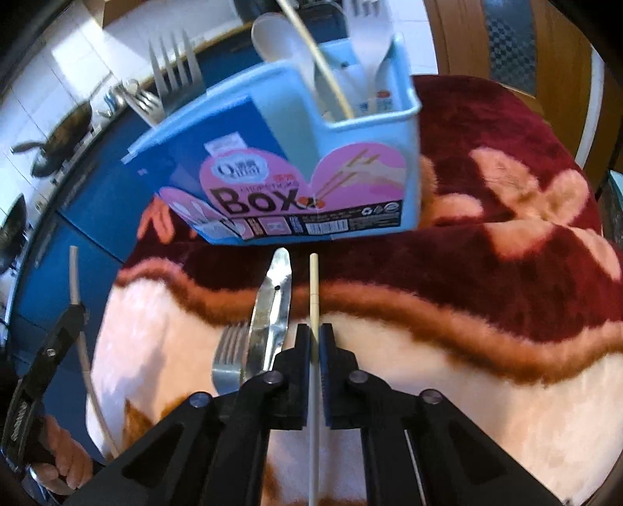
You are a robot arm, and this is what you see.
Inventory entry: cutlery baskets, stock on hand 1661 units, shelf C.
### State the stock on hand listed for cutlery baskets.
1661 units

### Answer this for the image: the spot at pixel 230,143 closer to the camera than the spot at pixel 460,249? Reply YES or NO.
YES

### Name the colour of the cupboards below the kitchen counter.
Dark blue.

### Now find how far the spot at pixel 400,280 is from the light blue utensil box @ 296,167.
about 8.2 cm

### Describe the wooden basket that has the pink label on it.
The basket with the pink label isn't wooden; it looks like light blue plastic.

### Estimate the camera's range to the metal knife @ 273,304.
about 14.4 cm

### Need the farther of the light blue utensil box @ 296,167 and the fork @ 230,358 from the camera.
the fork

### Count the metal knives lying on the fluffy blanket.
There is one metal knife on the blanket.

